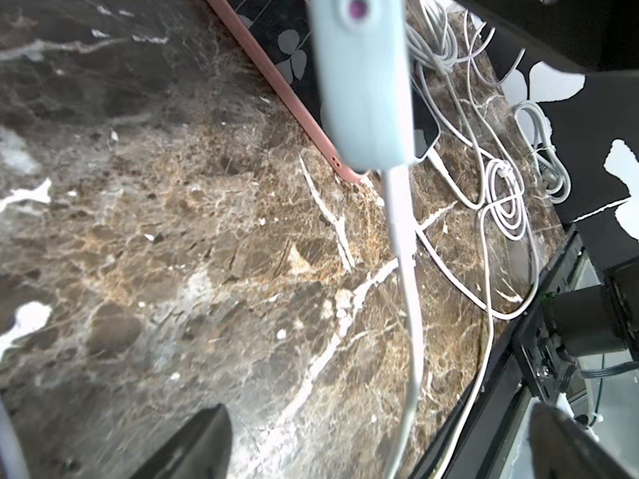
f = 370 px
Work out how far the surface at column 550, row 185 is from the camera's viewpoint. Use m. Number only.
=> 0.566
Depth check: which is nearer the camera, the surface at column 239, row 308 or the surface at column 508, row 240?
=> surface at column 239, row 308
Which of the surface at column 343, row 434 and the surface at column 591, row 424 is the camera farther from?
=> surface at column 591, row 424
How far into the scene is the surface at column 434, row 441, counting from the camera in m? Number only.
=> 0.225
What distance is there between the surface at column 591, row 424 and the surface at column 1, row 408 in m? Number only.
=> 0.481
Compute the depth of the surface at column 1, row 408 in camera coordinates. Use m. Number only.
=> 0.122
